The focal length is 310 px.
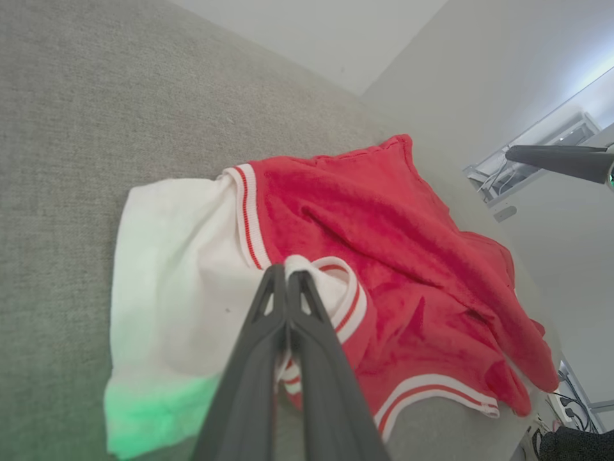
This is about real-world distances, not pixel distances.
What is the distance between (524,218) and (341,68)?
102.3 centimetres

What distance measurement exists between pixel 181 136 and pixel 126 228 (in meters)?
0.073

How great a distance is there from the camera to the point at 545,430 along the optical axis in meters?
0.865

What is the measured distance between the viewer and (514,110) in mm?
1096

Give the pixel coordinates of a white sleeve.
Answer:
(324, 275)

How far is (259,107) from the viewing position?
246 millimetres

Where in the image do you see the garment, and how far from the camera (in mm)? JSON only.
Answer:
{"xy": [394, 256], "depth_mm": 235}

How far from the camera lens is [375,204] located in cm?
22.8

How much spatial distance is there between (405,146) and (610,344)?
1.212 metres

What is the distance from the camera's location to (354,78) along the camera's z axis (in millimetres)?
699

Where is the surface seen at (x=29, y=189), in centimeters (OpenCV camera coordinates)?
(-11.1, -1.6, 11.7)

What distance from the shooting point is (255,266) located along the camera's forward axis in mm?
152

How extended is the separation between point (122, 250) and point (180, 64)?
15.7cm

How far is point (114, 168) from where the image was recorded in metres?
0.144

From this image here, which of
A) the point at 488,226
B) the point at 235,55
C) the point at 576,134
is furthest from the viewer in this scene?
the point at 576,134

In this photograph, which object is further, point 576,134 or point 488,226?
point 576,134

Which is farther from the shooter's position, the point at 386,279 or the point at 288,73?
the point at 288,73

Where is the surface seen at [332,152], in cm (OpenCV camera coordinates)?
(2.3, -6.9, 27.8)

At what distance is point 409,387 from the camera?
20.5cm
